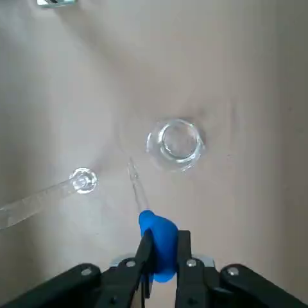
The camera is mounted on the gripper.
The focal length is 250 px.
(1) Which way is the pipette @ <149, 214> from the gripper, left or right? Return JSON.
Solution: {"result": "left"}
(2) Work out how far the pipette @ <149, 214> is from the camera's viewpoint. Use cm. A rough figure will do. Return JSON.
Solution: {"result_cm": 16}
